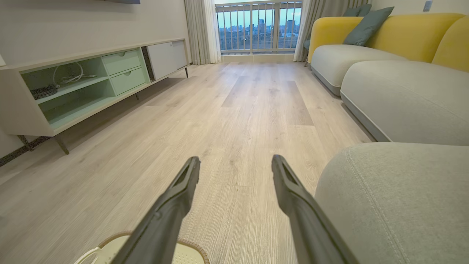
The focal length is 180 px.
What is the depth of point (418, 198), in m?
0.271
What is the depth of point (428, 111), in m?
0.672
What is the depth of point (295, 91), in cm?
194.9
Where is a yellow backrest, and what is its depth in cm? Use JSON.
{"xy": [410, 33], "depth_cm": 151.0}
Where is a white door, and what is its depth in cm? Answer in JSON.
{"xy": [167, 59], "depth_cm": 209.5}
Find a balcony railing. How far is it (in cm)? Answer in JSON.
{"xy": [257, 33], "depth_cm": 363.6}
